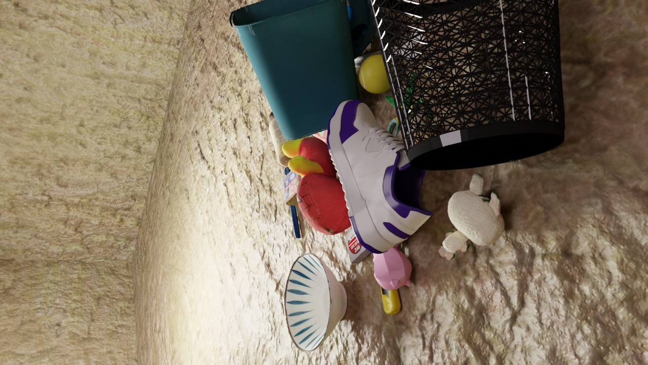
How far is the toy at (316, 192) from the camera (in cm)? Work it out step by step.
Edge pixels: (303, 137), (332, 235)
Actual size parallel to the image plane ~ 19.1 cm
Size in the image = sqrt((332 - 303)**2 + (235 - 137)**2) = 102 px
Focal length ~ 460 px
Depth = focal length * actual size / size in the image = 460 * 19.1 / 102 = 86.1 cm
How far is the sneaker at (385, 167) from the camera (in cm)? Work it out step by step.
Edge pixels: (348, 100), (393, 246)
Actual size parallel to the image plane ~ 21.4 cm
Size in the image = sqrt((393 - 348)**2 + (246 - 100)**2) = 153 px
Depth = focal length * actual size / size in the image = 460 * 21.4 / 153 = 64.3 cm
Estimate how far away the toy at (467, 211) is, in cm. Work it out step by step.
Edge pixels: (478, 173), (446, 259)
Actual size parallel to the image plane ~ 11.5 cm
Size in the image = sqrt((478 - 446)**2 + (259 - 173)**2) = 92 px
Depth = focal length * actual size / size in the image = 460 * 11.5 / 92 = 57.5 cm
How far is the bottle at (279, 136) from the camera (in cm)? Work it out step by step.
Edge pixels: (271, 112), (286, 166)
Actual size parallel to the image plane ~ 13.6 cm
Size in the image = sqrt((286 - 271)**2 + (166 - 112)**2) = 56 px
Depth = focal length * actual size / size in the image = 460 * 13.6 / 56 = 111.7 cm
